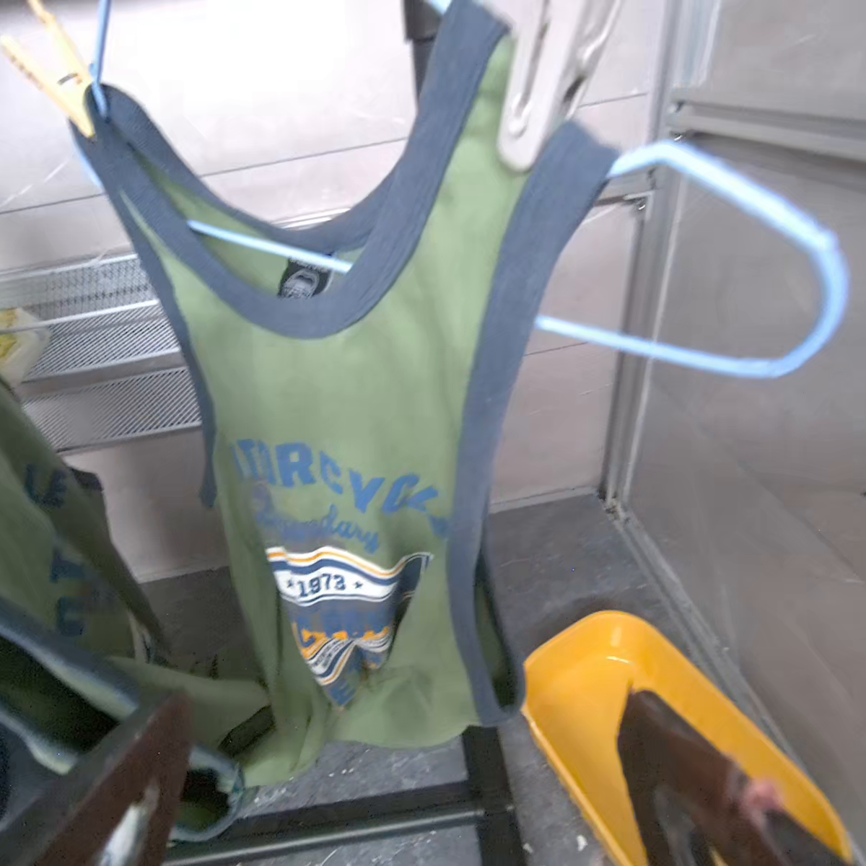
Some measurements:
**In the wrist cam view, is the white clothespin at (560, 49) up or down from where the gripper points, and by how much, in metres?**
0.114 metres up

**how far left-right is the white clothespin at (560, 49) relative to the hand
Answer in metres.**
0.035 metres to the right

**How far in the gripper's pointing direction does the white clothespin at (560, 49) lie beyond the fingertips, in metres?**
about 0.085 metres

